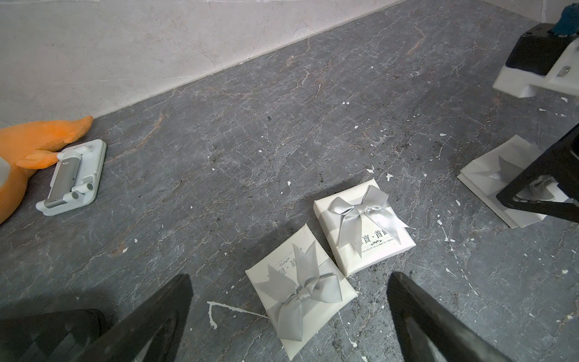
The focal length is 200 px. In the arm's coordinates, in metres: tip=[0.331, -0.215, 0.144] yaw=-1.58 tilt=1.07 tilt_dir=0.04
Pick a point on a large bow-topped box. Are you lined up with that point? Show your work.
Large bow-topped box: at (302, 287)
Where the gripper would land if lowered straight down: (299, 302)
Gap right in the picture ~ 0.003 m
Gap up in the picture ~ 0.011 m
Picture right, in the arm's axes = (cos(yaw), sin(yaw)) = (cos(-1.58), sin(-1.58)) = (-0.009, -1.000)
Picture up, in the arm's axes = (-sin(yaw), cos(yaw)) = (1.000, -0.009)
Move = gap right * picture right + gap up * picture up = 0.003 * (-0.009, -1.000) + 0.011 * (1.000, -0.009) = (0.011, -0.003) m
Target = tip + move = (0.331, -0.215) + (0.011, -0.003) = (0.342, -0.218) m
Distance to move = sqrt(0.011**2 + (-0.003)**2) = 0.011 m
Lined up (within 0.02 m)? 0.011 < 0.02, so yes
